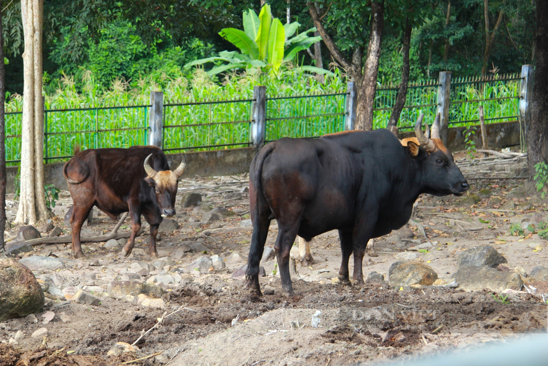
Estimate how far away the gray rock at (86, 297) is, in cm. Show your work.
Endpoints: (75, 294), (98, 305)
True size ≈ 20.7 cm
Size in pixels = √((98 − 75)² + (305 − 294)²) = 25 px
Focal length ≈ 1200 px
Depth = focal length × true size ÷ size in pixels = 1200 × 20.7 ÷ 25 = 993.6 cm
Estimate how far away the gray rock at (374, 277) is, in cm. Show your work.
Endpoints: (366, 278), (384, 278)
True size ≈ 17.3 cm
Size in pixels = 384 − 366 = 18 px
Depth = focal length × true size ÷ size in pixels = 1200 × 17.3 ÷ 18 = 1153.3 cm
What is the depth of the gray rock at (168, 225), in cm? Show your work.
Endpoints: (159, 225), (179, 226)
True size ≈ 29.3 cm
Size in pixels = √((179 − 159)² + (226 − 225)²) = 20 px
Depth = focal length × true size ÷ size in pixels = 1200 × 29.3 ÷ 20 = 1758.0 cm
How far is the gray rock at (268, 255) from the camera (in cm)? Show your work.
Endpoints: (266, 246), (266, 262)
True size ≈ 17.9 cm
Size in pixels = 262 − 246 = 16 px
Depth = focal length × true size ÷ size in pixels = 1200 × 17.9 ÷ 16 = 1342.5 cm
